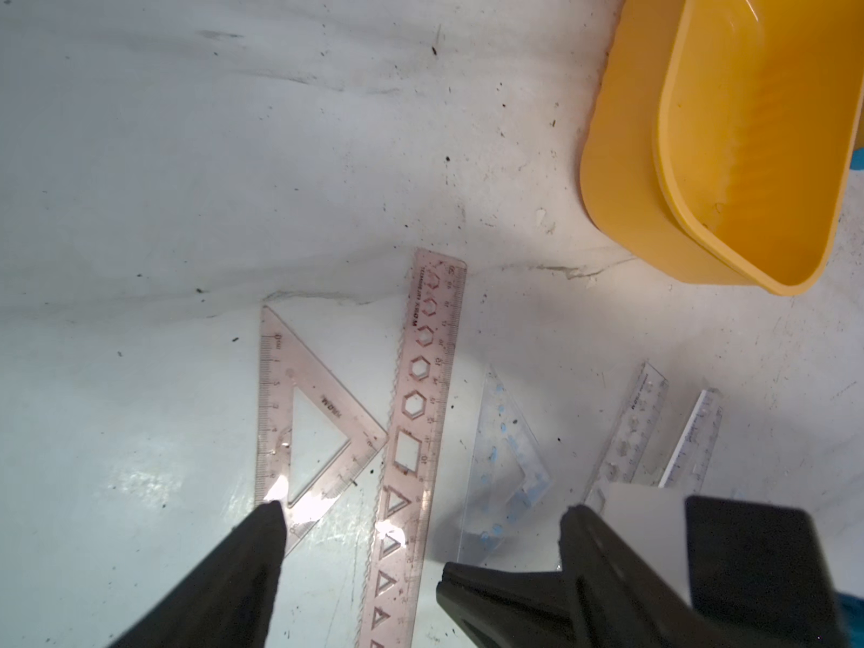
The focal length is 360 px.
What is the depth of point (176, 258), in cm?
15.1
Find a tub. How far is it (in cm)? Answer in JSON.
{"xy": [625, 168], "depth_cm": 19.1}
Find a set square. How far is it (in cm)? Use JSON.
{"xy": [276, 404], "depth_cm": 16.6}
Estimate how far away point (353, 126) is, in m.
0.178
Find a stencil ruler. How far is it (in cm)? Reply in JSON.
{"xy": [425, 392], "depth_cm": 19.4}
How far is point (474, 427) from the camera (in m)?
0.206
